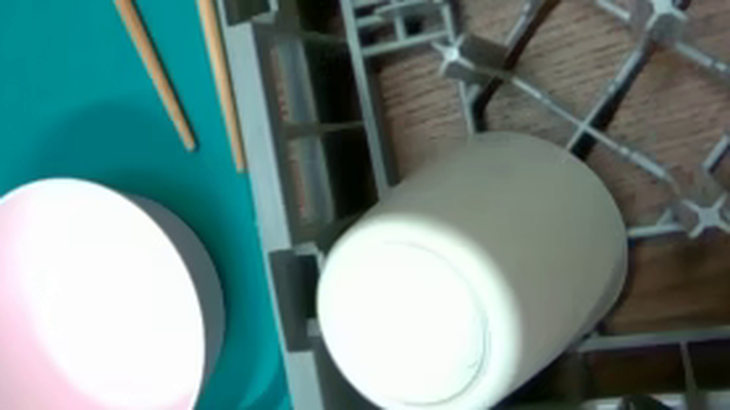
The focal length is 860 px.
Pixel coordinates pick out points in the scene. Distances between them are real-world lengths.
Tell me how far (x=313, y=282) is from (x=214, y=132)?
12.3 centimetres

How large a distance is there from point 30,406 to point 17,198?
0.090 metres

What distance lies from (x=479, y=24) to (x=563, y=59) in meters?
0.032

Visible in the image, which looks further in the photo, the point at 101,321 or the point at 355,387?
the point at 101,321

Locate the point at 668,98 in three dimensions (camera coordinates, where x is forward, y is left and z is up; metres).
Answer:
(0.306, -0.101, 0.037)

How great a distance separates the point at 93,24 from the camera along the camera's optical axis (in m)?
0.365

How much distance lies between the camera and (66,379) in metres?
0.373

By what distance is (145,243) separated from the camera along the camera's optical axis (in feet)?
1.178

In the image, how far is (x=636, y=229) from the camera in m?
0.306

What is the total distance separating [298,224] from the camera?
0.247 metres

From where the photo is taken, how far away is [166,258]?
1.173ft

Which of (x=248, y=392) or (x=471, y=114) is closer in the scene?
(x=471, y=114)

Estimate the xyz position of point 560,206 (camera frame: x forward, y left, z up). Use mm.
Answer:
(258, -55, 0)

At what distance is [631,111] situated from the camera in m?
0.309

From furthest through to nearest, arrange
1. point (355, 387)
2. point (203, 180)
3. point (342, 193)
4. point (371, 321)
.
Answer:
point (203, 180)
point (342, 193)
point (355, 387)
point (371, 321)

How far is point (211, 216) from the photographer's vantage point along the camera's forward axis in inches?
14.09

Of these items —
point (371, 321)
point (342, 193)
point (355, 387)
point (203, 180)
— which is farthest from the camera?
point (203, 180)

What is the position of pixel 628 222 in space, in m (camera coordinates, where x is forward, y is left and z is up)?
(0.313, -0.089, -0.005)

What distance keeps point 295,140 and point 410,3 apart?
8.7cm

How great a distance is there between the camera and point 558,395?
1.017 feet

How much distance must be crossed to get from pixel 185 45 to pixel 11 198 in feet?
0.316

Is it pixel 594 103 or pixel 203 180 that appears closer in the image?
pixel 594 103

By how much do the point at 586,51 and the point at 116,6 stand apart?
7.57 inches
